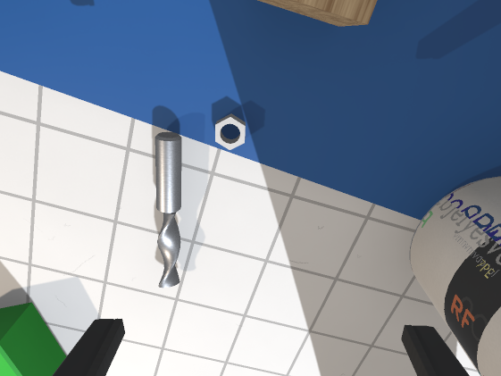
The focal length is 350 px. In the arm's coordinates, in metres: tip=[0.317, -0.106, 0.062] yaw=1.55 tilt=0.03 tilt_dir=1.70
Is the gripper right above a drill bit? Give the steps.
Drill bit: at (169, 201)
Where the gripper would land: (258, 201)
Offset right in the picture ≈ -0.041 m
Offset up in the picture ≈ 0.007 m
Picture right, in the arm's axes = (cos(yaw), sin(yaw)) = (cos(1.55), sin(1.55)) = (0.021, 1.000)
Picture up, in the arm's axes = (-sin(yaw), cos(yaw)) = (-1.000, 0.021)
Move = offset right * picture right + offset up * picture up = -0.041 * (0.021, 1.000) + 0.007 * (-1.000, 0.021) = (-0.008, -0.041) m
New position = tip + move = (0.317, -0.106) + (-0.008, -0.041) = (0.309, -0.147) m
Distance to move = sqrt((-0.008)^2 + (-0.041)^2) = 0.042 m
Lined up (within 0.02 m)? 0.042 >= 0.02, so no
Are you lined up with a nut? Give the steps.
Nut: at (225, 140)
Where the gripper would land: (258, 201)
Offset right in the picture ≈ -0.015 m
Offset up in the picture ≈ 0.034 m
Picture right, in the arm's axes = (cos(yaw), sin(yaw)) = (cos(1.55), sin(1.55)) = (0.021, 1.000)
Picture up, in the arm's axes = (-sin(yaw), cos(yaw)) = (-1.000, 0.021)
Move = offset right * picture right + offset up * picture up = -0.015 * (0.021, 1.000) + 0.034 * (-1.000, 0.021) = (-0.034, -0.014) m
New position = tip + move = (0.317, -0.106) + (-0.034, -0.014) = (0.283, -0.120) m
Distance to move = sqrt((-0.034)^2 + (-0.014)^2) = 0.037 m
Lined up (within 0.02 m)? 0.037 >= 0.02, so no
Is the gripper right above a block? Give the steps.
Block: at (10, 354)
Where the gripper would land: (258, 201)
Offset right in the picture ≈ -0.127 m
Offset up in the picture ≈ -0.073 m
Picture right, in the arm's axes = (cos(yaw), sin(yaw)) = (cos(1.55), sin(1.55)) = (0.021, 1.000)
Picture up, in the arm's axes = (-sin(yaw), cos(yaw)) = (-1.000, 0.021)
Move = offset right * picture right + offset up * picture up = -0.127 * (0.021, 1.000) + (-0.073) * (-1.000, 0.021) = (0.070, -0.129) m
New position = tip + move = (0.317, -0.106) + (0.070, -0.129) = (0.387, -0.235) m
Distance to move = sqrt(0.070^2 + (-0.129)^2) = 0.147 m
Lined up (within 0.02 m)? 0.147 >= 0.02, so no
